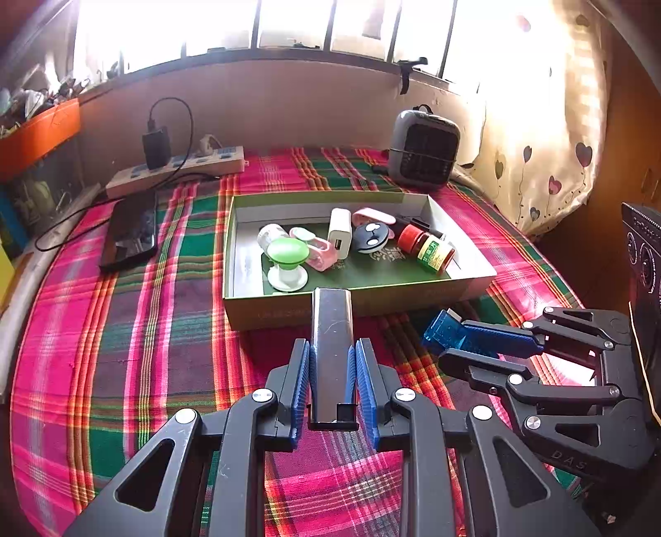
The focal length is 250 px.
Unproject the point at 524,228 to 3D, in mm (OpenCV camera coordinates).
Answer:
(473, -128, 478)

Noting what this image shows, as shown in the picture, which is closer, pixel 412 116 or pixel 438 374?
pixel 438 374

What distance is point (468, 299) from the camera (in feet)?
0.740

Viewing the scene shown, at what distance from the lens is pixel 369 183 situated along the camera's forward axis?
0.374 meters

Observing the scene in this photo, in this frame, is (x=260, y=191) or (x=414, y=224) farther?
(x=260, y=191)

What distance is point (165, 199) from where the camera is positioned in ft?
0.978

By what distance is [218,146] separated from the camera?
1.355 ft

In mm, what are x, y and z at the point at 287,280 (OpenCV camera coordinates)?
(-35, 0, 206)

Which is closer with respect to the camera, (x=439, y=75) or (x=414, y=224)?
(x=414, y=224)

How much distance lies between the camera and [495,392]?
101 mm

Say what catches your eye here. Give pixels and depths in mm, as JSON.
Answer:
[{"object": "black phone", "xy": [130, 236], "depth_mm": 223}, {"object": "flat dark metal bar", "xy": [331, 331], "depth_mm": 126}, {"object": "white charger", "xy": [340, 234], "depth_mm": 222}, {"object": "small grey heater", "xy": [424, 151], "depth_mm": 352}, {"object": "green open box", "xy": [289, 314], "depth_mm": 171}, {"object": "power strip", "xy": [200, 166], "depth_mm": 335}]

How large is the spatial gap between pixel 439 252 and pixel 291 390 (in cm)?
19.9

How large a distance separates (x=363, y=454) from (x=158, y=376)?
0.487ft

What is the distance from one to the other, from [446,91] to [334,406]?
2.197 ft

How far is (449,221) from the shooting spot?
0.270m

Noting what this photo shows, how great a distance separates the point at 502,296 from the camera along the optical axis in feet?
0.790

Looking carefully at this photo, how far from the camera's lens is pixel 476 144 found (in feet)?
1.626

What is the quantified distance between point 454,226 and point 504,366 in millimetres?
199
